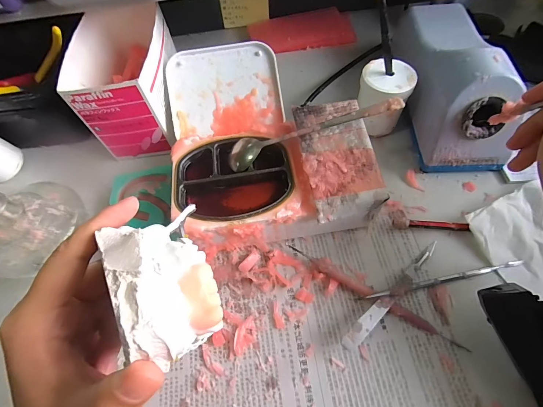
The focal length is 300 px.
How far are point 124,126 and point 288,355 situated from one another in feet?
0.944

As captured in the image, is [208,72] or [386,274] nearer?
[386,274]

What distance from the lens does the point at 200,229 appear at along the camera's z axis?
257 millimetres

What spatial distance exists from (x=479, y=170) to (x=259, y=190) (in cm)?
24.3

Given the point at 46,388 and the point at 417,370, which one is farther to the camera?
the point at 417,370

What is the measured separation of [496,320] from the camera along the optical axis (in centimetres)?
22.6

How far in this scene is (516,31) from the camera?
448 mm

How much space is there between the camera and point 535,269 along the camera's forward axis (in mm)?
274

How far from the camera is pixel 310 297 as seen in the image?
27.2 centimetres

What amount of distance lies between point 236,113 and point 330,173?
0.473 ft

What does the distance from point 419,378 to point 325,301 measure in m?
0.093

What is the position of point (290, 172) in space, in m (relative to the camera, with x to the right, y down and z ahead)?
(0.018, -0.029, 0.281)

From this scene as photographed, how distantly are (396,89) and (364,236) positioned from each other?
0.157m

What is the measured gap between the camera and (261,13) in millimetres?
494

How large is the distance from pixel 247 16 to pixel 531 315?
0.537m

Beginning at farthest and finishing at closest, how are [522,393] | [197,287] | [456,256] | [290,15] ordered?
[290,15], [456,256], [522,393], [197,287]

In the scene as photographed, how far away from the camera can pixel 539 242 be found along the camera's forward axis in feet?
0.928

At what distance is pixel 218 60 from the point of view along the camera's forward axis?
346mm

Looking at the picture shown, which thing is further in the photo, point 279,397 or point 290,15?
point 290,15

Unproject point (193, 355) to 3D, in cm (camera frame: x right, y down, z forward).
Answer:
(-6.8, 13.2, 25.6)

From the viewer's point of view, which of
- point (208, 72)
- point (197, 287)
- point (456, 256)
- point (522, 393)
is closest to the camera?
point (197, 287)

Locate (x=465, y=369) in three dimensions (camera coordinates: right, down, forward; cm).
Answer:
(15.7, 13.5, 23.9)

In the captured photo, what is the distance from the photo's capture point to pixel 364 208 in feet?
0.852
